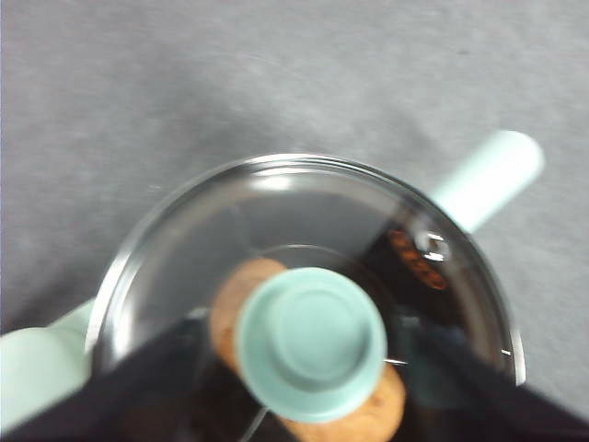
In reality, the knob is 4.8 centimeters wide.
